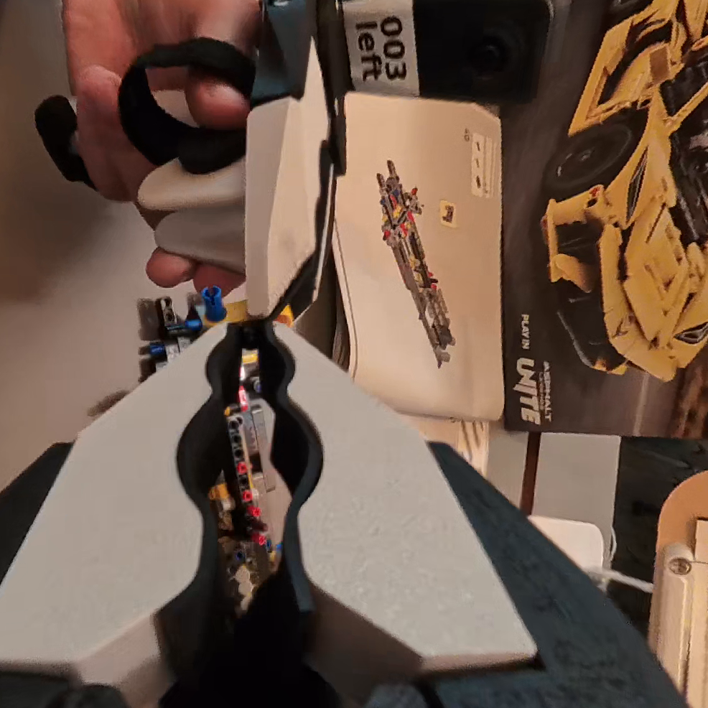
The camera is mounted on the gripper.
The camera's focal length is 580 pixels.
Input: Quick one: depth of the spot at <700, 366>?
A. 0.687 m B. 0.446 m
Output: B.
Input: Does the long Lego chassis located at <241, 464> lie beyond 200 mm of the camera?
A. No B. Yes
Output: B.
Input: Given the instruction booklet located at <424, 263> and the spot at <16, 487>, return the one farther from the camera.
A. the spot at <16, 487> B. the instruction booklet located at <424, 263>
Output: B.
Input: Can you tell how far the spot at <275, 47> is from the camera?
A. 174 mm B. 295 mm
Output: A.
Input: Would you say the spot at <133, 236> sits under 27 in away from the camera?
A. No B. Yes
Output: B.
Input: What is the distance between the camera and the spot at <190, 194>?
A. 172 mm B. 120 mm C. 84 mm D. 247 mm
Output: A.
